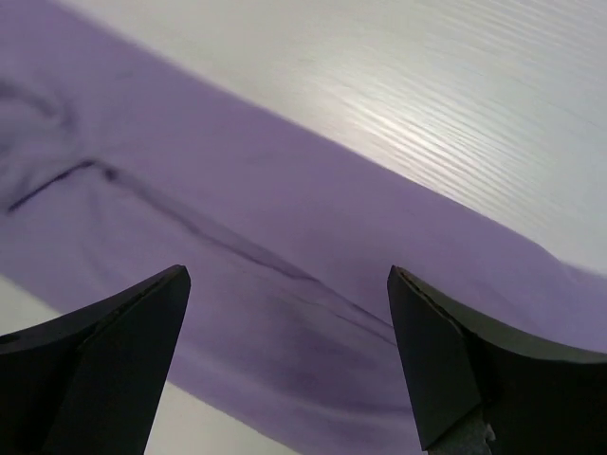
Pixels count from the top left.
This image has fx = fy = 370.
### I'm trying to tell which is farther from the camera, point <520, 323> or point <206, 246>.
point <206, 246>

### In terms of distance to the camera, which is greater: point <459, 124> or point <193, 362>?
point <193, 362>

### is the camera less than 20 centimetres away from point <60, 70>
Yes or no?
no

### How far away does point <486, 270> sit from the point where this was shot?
~23.9 centimetres

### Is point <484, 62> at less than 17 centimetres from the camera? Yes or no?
no

